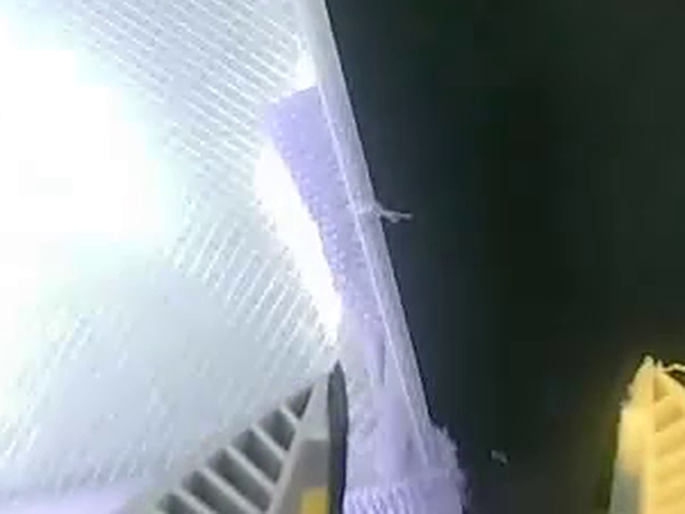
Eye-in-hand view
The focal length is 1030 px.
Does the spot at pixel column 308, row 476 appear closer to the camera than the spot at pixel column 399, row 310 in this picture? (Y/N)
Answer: Y
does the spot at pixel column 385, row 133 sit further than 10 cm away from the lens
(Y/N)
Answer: Y
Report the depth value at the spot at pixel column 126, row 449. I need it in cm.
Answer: The spot at pixel column 126, row 449 has a depth from the camera of 18.1 cm.
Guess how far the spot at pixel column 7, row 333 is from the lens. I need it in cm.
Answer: The spot at pixel column 7, row 333 is at a depth of 18.7 cm.
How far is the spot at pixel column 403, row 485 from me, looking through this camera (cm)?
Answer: The depth of the spot at pixel column 403, row 485 is 17.2 cm.
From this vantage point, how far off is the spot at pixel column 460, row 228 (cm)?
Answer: As far as I can tell, the spot at pixel column 460, row 228 is 17.8 cm from the camera.
